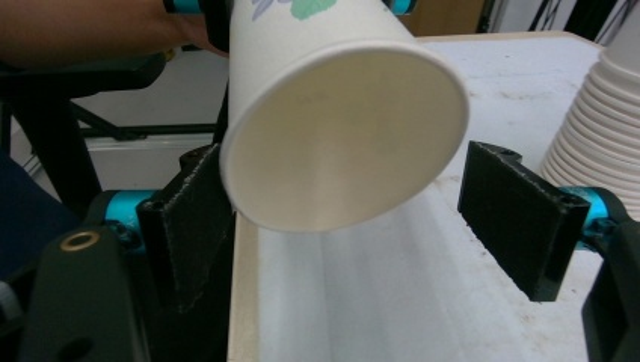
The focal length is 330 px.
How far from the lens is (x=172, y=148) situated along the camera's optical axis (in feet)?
4.572

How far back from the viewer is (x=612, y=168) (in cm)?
19.5

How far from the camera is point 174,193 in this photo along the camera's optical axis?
7.4cm

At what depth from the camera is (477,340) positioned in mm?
168

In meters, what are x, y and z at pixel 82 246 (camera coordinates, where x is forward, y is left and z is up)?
(0.063, 0.046, -0.013)

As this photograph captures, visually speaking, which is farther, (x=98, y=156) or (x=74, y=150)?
(x=98, y=156)

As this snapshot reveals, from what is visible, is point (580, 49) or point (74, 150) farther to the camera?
point (580, 49)

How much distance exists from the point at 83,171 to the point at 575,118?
0.506m

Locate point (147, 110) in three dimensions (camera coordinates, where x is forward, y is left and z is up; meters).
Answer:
(1.607, 0.848, 0.343)

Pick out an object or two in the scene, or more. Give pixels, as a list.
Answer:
- cup (340, 113)

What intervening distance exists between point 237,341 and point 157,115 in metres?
1.633

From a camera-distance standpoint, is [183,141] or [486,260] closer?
[486,260]

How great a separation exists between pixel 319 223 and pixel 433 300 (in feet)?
0.341

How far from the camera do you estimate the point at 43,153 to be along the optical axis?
1.256ft

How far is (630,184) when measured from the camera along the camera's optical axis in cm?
19.4

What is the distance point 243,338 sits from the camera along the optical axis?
171mm

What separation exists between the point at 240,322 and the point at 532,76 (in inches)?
17.57

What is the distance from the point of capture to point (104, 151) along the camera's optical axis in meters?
1.381
